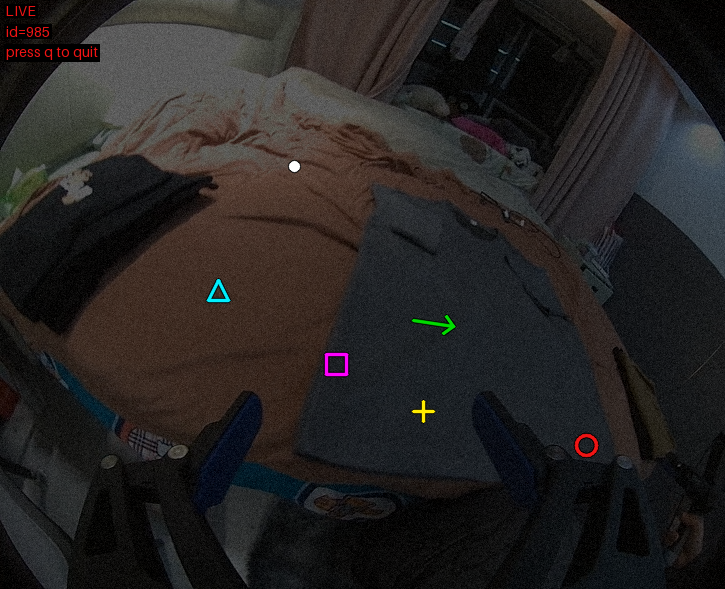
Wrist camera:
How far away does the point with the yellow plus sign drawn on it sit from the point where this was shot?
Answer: That's 25.1 cm.
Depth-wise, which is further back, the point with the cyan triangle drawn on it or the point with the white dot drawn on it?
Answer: The point with the white dot drawn on it is further away.
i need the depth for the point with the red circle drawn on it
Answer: I'd say 28.3 cm.
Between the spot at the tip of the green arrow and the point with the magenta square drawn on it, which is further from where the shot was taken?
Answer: The spot at the tip of the green arrow lies farther out.
